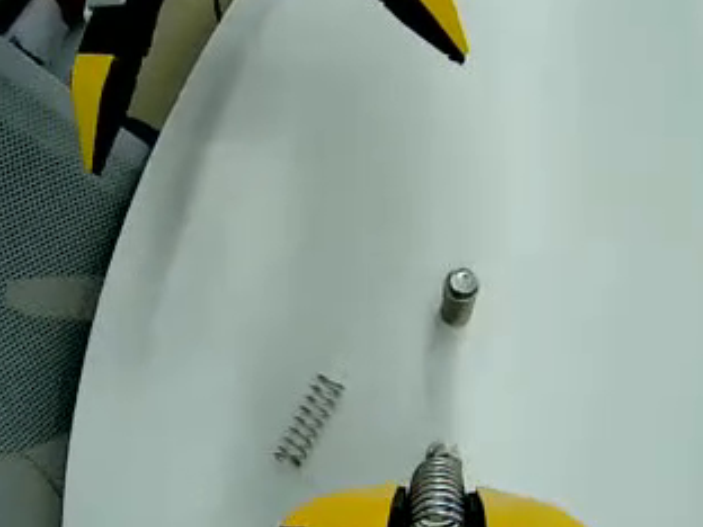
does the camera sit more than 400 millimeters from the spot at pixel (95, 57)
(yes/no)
No
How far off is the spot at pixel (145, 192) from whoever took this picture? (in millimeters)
About 307 millimeters
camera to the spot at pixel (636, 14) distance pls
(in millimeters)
About 314 millimeters
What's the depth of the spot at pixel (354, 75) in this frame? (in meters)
About 0.316 meters
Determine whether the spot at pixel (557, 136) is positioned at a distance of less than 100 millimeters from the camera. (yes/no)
No
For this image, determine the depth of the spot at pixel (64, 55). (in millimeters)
About 1291 millimeters
